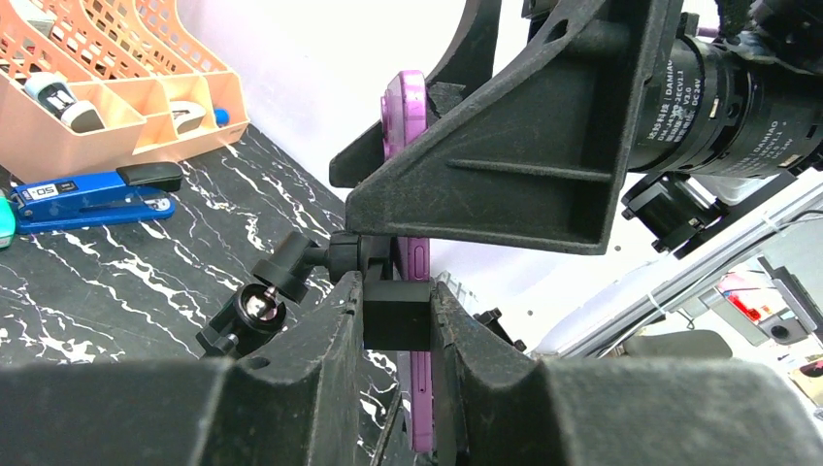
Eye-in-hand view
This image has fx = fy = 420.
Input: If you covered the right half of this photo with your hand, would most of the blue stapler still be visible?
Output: Yes
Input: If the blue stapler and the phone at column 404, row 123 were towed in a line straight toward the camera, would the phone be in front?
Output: Yes
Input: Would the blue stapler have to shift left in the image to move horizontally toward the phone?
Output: No
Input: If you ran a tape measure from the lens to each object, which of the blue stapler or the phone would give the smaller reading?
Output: The phone
